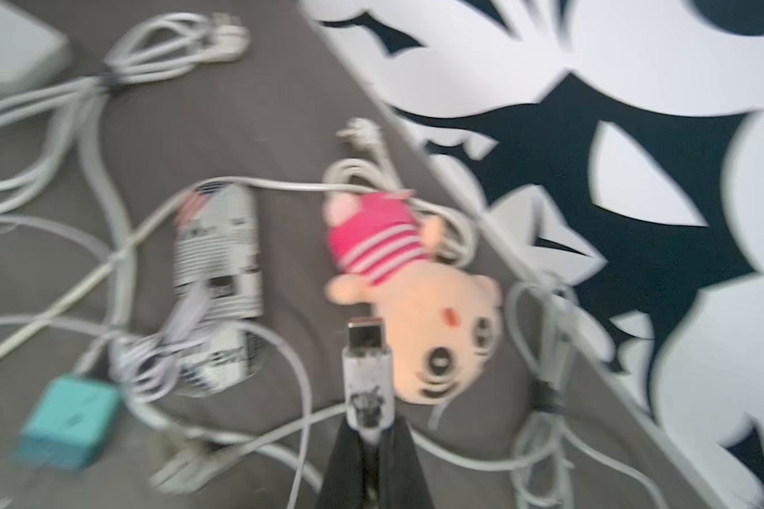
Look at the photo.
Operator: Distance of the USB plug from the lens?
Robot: 8 cm
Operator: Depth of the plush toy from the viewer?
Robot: 32 cm
